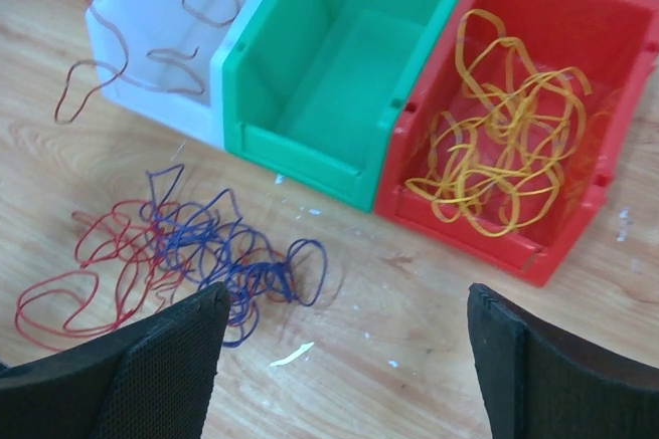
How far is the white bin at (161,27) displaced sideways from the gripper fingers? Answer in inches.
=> About 6.5 inches to the left, I think.
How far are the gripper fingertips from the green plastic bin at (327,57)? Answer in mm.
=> 271 millimeters, roughly.
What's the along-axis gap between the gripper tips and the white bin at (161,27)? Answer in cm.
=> Around 28.2 centimeters forward.
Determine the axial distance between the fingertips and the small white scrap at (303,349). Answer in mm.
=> 57 millimeters more.
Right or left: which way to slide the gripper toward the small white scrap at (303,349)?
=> Left, no doubt.
